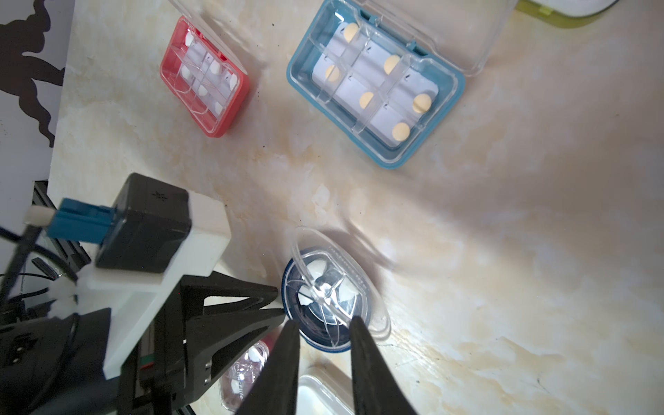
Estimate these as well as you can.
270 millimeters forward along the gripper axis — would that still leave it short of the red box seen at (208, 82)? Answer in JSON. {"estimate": false}
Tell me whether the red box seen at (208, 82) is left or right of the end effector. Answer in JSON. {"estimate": "left"}
